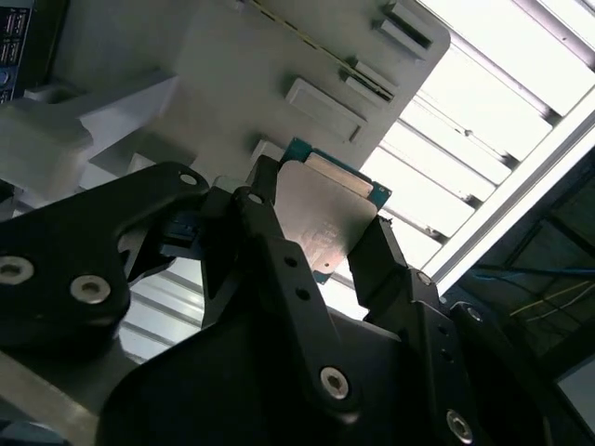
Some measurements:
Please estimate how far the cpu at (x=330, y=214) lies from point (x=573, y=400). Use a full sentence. Between the cpu at (x=330, y=214) and point (x=573, y=400), the distance is 1421 millimeters.
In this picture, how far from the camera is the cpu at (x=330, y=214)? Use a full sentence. Looking through the camera, the cpu at (x=330, y=214) is about 143 millimeters away.
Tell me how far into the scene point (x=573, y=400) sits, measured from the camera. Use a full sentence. The depth at point (x=573, y=400) is 1134 millimeters.
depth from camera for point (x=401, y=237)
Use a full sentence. Point (x=401, y=237) has a depth from the camera of 311 millimeters.
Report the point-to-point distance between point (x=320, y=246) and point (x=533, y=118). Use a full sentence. From point (x=320, y=246) to point (x=533, y=118) it is 215 millimeters.
